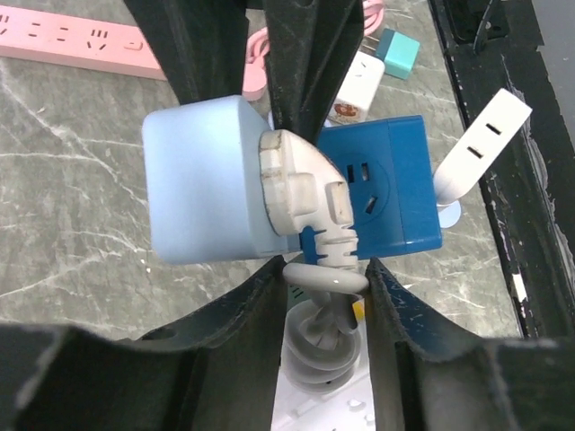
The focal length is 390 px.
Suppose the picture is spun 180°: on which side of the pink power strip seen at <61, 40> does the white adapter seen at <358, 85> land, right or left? Left.
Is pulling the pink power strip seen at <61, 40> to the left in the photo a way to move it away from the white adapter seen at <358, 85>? Yes.
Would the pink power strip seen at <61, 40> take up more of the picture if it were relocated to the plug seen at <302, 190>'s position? Yes.
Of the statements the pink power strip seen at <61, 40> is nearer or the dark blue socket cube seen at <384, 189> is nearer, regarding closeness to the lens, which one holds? The dark blue socket cube is nearer.
